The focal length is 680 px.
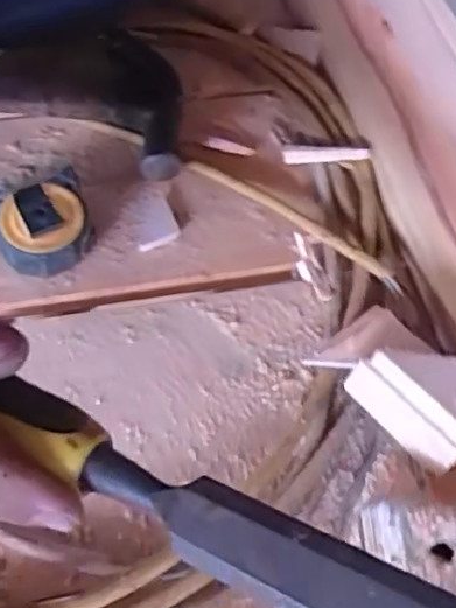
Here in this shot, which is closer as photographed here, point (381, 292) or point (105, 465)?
point (105, 465)

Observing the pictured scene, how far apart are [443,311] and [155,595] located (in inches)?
9.12

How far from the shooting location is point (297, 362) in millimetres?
422

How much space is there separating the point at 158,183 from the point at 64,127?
0.087 metres

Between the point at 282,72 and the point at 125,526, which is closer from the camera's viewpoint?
the point at 125,526

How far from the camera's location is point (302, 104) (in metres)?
0.501

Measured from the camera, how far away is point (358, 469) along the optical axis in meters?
0.398

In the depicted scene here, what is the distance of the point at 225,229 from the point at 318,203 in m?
0.068

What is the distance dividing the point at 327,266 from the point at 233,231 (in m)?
0.065

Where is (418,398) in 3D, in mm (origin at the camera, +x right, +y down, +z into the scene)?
(89, 43, 342)

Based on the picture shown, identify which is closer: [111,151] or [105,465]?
[105,465]

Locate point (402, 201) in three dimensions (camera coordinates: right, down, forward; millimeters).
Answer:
(112, -68, 449)

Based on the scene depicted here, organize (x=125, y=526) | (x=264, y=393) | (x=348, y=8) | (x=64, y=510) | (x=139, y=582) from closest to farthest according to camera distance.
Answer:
(x=64, y=510)
(x=139, y=582)
(x=125, y=526)
(x=264, y=393)
(x=348, y=8)

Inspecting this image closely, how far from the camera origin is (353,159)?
473 millimetres

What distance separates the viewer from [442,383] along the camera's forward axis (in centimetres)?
34.2

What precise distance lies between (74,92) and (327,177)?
7.41 inches

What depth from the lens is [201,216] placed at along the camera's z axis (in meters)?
0.457

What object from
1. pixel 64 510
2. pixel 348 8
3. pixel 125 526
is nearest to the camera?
pixel 64 510

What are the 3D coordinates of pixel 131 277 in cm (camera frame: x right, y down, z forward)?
(-6.3, -1.8, 43.2)

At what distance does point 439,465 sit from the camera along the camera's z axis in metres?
0.355

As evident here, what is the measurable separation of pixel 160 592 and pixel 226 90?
35.3 centimetres

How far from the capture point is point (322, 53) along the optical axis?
0.508 m

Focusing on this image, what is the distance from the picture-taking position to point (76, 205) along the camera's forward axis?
16.33 inches
